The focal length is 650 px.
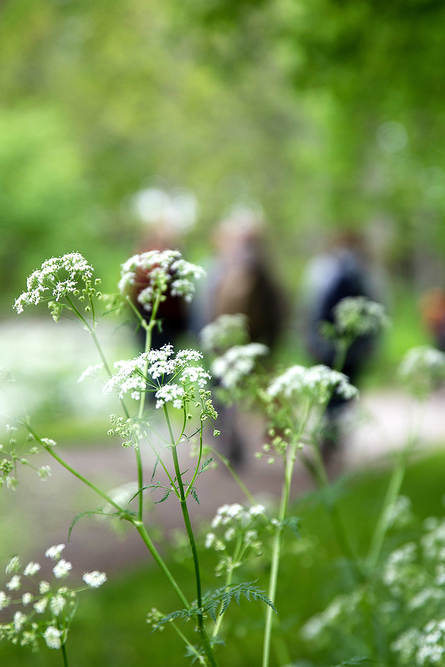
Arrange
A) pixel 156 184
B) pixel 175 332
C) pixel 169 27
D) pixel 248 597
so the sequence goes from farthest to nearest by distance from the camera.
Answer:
pixel 156 184 → pixel 169 27 → pixel 175 332 → pixel 248 597

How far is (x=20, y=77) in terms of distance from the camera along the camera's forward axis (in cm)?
1992

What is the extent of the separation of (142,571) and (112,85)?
18.5 meters

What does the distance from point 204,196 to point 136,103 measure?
6.26m

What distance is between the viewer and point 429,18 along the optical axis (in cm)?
594

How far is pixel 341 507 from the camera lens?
546cm

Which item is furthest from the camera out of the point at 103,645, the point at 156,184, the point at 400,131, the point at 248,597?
the point at 156,184

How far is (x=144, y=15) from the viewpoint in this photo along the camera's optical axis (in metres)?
19.4

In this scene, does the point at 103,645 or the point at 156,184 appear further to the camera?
the point at 156,184

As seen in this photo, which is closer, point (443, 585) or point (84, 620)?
point (443, 585)

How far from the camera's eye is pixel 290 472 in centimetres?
169

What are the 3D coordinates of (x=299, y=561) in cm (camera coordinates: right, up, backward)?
(50, -147, -415)

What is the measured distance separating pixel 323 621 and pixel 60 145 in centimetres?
1399

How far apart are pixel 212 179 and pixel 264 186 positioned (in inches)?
110

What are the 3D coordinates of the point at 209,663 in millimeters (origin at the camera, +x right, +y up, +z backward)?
(-26, -679, -1325)

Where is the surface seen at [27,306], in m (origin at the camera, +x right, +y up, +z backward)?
(-0.42, 0.06, -1.44)

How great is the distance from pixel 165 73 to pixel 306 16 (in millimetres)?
13897

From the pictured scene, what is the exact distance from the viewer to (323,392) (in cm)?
179

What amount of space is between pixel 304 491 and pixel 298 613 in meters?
3.05

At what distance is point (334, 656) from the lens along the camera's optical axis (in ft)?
8.80

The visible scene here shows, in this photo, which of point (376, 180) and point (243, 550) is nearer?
point (243, 550)

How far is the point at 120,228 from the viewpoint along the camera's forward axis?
71.6 ft

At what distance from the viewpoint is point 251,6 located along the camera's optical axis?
6.82 metres
